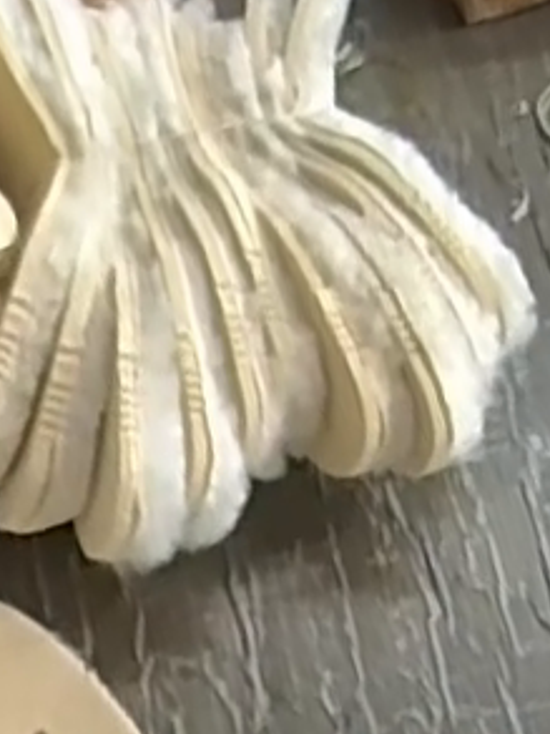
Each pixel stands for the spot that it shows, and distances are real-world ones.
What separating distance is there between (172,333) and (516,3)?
1.079 feet

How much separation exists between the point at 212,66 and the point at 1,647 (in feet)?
0.88

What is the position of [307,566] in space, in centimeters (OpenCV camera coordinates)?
(1.3, 8.1, 59.3)

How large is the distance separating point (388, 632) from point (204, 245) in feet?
0.56

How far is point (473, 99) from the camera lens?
28.61 inches

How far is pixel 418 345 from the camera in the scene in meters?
0.54

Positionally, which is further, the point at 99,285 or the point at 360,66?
the point at 360,66

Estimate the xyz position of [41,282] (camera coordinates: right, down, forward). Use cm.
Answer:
(-8.9, -3.2, 54.6)

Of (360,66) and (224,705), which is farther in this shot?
(360,66)

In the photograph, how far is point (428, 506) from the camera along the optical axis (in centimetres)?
60.9

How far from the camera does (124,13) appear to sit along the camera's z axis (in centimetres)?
64.3

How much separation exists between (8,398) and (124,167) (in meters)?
0.12

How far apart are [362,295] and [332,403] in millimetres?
43

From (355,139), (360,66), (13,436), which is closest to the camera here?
(13,436)

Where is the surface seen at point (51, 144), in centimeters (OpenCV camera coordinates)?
(-9.3, -9.3, 59.4)

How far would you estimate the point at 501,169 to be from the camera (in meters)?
0.70

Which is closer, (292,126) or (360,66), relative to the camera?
(292,126)

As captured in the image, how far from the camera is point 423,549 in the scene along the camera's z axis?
599 millimetres

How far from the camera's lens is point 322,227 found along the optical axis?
0.56 metres

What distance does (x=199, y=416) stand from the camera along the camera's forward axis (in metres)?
0.53

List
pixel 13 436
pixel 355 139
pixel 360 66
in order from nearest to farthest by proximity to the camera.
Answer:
pixel 13 436 < pixel 355 139 < pixel 360 66

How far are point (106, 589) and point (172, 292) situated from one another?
0.415ft

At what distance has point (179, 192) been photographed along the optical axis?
0.58 meters
